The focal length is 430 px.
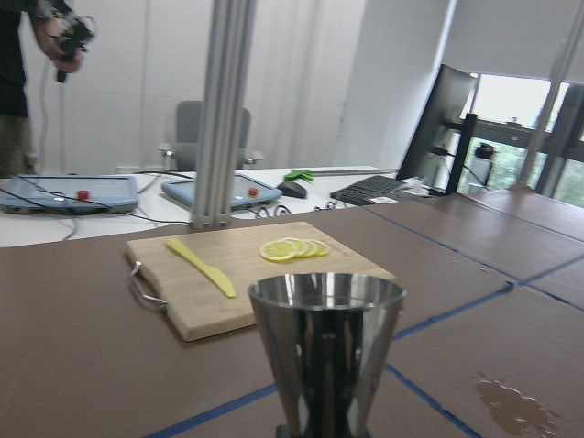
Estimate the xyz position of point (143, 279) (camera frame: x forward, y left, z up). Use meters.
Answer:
(0.549, 0.191, -0.079)

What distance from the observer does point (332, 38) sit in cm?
258.9

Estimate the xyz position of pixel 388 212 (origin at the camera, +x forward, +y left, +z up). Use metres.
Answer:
(1.002, -0.226, 0.016)

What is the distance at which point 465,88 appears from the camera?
131.4 centimetres

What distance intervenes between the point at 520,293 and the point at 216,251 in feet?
1.602

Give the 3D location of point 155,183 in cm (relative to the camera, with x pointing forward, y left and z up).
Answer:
(127.5, 40.8, 10.5)

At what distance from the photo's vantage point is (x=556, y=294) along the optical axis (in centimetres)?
70.2

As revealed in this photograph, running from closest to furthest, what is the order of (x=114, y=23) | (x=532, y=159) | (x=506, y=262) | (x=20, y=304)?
(x=20, y=304)
(x=506, y=262)
(x=532, y=159)
(x=114, y=23)

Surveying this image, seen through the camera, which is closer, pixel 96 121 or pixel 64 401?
pixel 64 401

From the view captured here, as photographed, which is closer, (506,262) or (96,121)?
(506,262)

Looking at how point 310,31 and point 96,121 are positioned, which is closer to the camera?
point 96,121

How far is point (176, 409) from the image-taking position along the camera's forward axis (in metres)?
0.368

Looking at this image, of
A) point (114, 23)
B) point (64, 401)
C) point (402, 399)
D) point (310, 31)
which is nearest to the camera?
point (64, 401)

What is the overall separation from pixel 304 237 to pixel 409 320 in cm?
23.7

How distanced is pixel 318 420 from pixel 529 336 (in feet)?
1.586

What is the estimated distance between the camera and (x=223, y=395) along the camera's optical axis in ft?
1.279

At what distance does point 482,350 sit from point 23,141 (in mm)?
1506

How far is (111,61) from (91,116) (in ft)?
1.043

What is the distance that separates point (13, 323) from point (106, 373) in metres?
0.131

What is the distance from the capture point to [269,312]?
0.619 ft

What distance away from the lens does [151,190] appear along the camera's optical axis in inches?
48.24

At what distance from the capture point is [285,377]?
0.647 ft

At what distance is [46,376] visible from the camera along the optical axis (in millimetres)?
382
